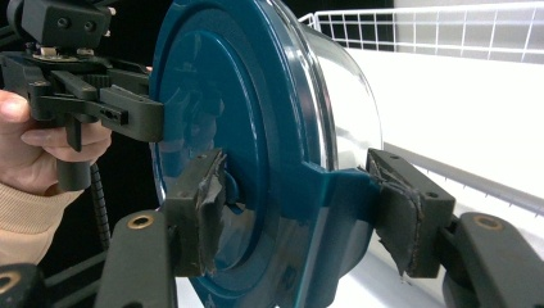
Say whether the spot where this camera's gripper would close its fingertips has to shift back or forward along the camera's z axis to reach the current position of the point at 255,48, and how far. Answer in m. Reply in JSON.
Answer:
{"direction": "back", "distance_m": 0.024}

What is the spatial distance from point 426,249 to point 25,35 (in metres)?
0.260

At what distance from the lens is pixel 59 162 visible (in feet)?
0.721

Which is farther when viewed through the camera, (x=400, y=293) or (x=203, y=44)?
(x=400, y=293)

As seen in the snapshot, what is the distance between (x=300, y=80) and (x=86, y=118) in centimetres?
14.8

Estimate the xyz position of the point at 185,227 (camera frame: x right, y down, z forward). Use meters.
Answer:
(-0.021, 0.018, 0.067)

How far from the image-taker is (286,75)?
80mm

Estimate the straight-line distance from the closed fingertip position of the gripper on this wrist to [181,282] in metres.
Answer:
0.390

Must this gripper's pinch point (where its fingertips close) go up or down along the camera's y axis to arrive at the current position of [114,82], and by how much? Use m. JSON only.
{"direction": "up", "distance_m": 0.063}

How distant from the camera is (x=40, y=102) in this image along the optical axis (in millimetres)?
153

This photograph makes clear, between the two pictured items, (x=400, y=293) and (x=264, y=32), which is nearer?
(x=264, y=32)

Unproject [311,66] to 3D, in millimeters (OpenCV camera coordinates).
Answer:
(12, -26, 82)

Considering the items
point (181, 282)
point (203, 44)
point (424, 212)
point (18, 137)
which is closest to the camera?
point (424, 212)

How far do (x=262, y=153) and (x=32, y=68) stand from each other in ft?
0.580

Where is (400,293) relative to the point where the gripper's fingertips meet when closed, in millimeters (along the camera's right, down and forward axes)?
(144, 154, 212)

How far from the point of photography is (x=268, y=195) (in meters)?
0.090

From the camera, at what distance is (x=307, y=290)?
0.261 feet

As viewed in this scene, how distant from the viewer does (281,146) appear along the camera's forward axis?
0.274ft

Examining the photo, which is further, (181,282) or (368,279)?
(181,282)

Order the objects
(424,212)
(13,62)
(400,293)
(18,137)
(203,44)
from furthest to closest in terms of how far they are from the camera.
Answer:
(400,293) > (18,137) > (13,62) > (203,44) > (424,212)

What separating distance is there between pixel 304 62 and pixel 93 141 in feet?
0.663

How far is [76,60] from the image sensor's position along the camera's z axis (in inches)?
7.55

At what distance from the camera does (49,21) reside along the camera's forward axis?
0.605 ft

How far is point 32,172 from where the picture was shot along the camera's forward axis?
0.233 metres

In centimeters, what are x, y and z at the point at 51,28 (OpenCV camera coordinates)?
(-14.7, -8.5, 18.6)

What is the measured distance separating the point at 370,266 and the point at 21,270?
37.4 centimetres
